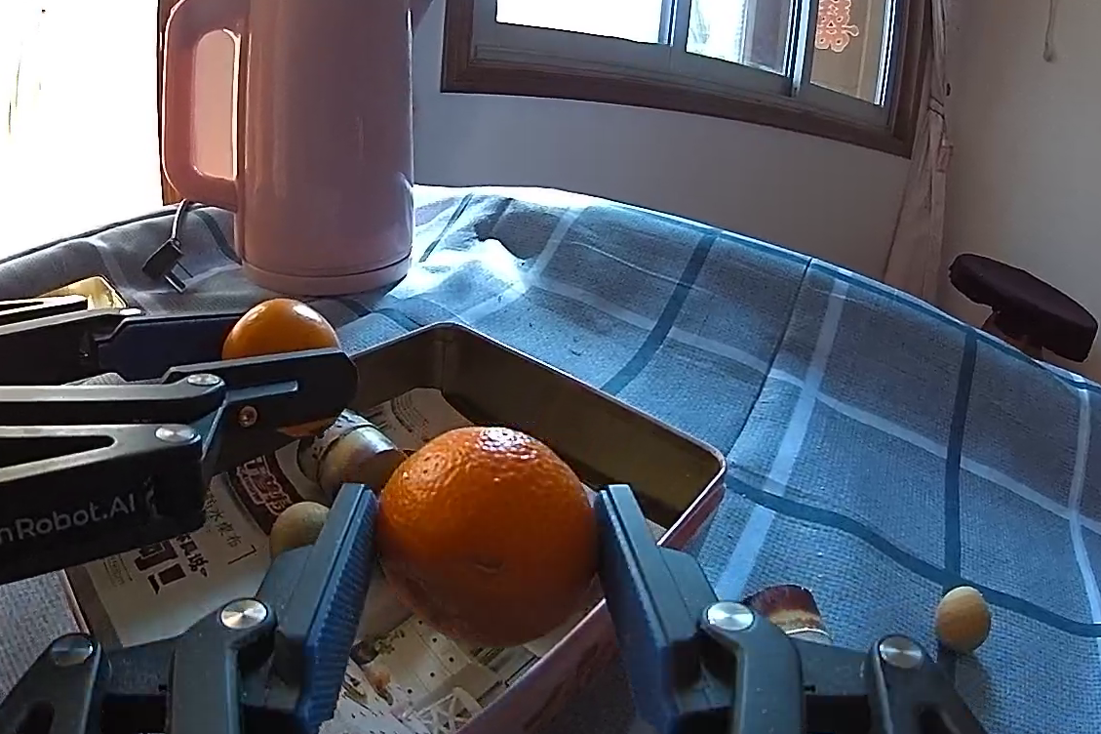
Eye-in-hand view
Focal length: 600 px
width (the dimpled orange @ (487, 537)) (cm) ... 4.1
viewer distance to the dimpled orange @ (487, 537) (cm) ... 10.0
